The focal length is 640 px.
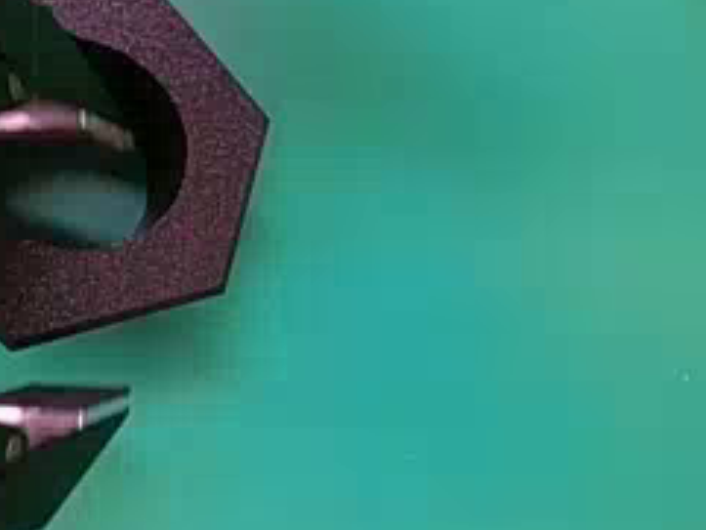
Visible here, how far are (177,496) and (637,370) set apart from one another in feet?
0.946

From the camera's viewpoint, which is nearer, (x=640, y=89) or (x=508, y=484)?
(x=508, y=484)

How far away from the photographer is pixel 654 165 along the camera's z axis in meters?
0.423

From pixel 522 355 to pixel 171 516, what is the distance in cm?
21.4

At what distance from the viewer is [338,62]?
0.368 m

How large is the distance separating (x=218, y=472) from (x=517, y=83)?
11.45 inches

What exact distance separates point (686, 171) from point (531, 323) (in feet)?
0.554

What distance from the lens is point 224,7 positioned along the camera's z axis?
0.352m

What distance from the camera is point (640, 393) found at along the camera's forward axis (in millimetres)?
399

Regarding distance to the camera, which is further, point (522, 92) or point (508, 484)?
point (522, 92)

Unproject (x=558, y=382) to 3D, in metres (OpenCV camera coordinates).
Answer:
(0.127, 0.073, 0.384)

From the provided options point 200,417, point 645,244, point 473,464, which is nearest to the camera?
point 200,417

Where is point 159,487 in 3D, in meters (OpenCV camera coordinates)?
(-0.095, 0.110, 0.317)

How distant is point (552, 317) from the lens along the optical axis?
1.272 ft

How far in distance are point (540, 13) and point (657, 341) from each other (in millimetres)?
231

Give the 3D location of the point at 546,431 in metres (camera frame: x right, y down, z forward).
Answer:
(0.118, 0.102, 0.377)

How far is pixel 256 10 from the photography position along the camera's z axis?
356 mm

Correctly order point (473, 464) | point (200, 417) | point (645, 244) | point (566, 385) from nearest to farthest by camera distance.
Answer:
point (200, 417), point (473, 464), point (566, 385), point (645, 244)

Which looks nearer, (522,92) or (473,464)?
(473,464)

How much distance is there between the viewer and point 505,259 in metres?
0.383

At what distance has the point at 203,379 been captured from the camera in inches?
12.97

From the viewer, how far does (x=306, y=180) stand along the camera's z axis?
355 mm

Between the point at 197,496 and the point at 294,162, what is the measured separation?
0.596 feet
